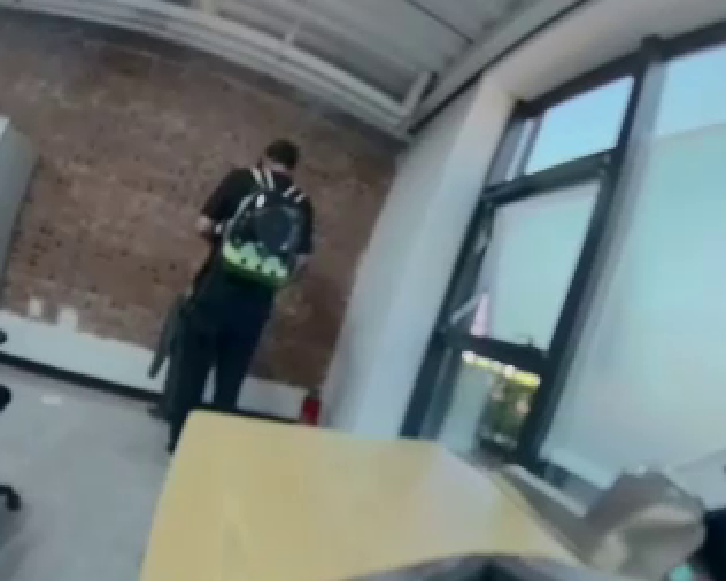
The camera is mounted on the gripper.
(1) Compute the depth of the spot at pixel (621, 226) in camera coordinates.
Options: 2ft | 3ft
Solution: 3ft
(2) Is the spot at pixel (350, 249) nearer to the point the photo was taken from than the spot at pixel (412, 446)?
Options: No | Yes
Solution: No
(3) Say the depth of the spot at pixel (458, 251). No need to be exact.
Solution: 6ft
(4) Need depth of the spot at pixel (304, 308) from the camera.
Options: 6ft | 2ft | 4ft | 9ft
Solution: 9ft
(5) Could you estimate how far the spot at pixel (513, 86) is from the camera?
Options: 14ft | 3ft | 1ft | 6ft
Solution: 6ft
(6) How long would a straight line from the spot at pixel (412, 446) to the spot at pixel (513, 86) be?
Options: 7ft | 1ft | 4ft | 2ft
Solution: 7ft
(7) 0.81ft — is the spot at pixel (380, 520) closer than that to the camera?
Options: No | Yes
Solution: No
